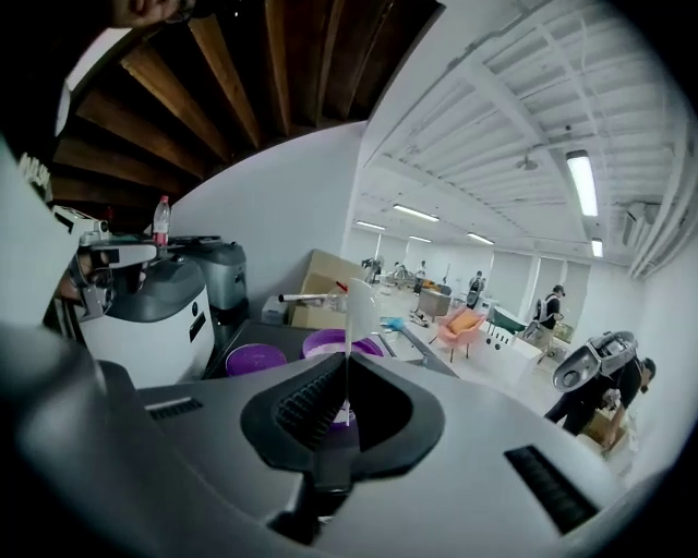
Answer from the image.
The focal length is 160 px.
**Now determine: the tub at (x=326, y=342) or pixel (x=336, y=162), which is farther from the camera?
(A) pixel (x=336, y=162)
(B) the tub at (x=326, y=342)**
A

